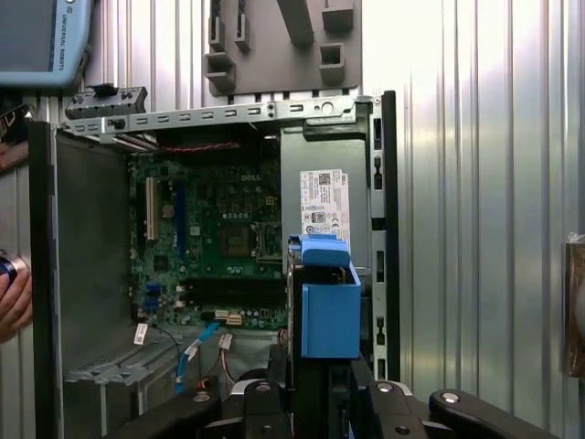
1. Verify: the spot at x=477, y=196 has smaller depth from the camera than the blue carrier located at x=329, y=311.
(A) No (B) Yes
A
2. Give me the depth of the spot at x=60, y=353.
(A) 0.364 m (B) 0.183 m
A
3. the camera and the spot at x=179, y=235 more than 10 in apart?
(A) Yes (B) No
A
